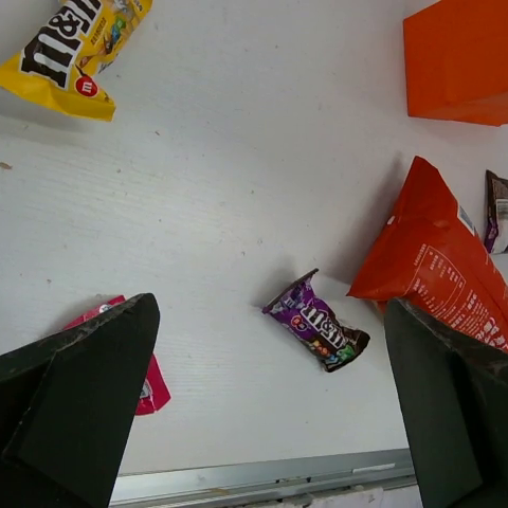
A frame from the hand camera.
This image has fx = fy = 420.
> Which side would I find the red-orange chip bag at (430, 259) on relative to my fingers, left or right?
Should be right.
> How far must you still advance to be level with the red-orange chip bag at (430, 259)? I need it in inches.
I'd say 6.6 inches.
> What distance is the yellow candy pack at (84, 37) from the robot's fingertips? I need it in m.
Estimated at 0.210 metres.
